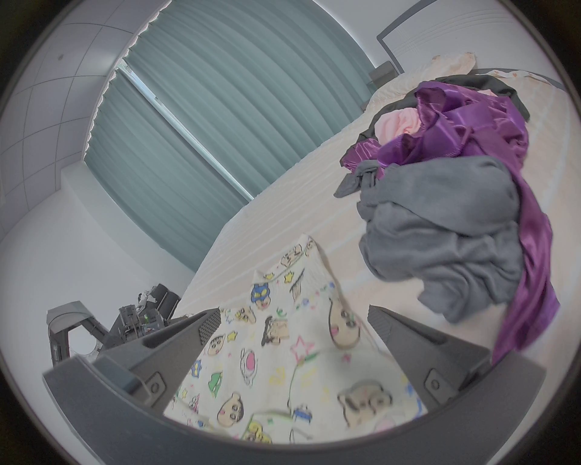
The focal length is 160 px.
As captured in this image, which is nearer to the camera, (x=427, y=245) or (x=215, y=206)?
(x=427, y=245)

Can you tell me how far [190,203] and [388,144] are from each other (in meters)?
1.888

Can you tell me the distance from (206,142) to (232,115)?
346mm

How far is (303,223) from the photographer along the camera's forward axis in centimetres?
35.2

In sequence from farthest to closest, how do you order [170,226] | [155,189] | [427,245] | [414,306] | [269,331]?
1. [170,226]
2. [155,189]
3. [269,331]
4. [414,306]
5. [427,245]

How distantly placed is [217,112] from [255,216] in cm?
114.3

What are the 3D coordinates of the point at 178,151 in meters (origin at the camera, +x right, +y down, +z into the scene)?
(-1.115, -0.800, 1.240)

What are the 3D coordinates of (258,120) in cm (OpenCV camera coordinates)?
(-27.3, -95.9, 115.9)

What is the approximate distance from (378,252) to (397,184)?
0.210ft

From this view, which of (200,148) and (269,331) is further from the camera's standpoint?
(200,148)

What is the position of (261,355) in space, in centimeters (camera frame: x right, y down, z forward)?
(-3.7, 15.9, 16.8)

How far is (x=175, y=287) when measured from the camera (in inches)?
70.44

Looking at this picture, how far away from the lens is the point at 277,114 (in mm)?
1141

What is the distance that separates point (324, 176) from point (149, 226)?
235.8 cm

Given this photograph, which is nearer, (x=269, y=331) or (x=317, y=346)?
(x=317, y=346)

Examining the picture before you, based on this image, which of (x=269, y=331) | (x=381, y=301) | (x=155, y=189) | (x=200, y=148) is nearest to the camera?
(x=381, y=301)

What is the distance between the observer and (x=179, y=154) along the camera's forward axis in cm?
126.0

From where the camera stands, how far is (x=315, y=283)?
176 millimetres

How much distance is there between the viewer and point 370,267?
15.8 centimetres

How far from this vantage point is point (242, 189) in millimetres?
1473

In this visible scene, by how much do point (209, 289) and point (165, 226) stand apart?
6.004ft

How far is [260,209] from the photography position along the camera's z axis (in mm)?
788

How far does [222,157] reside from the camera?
1.313 metres
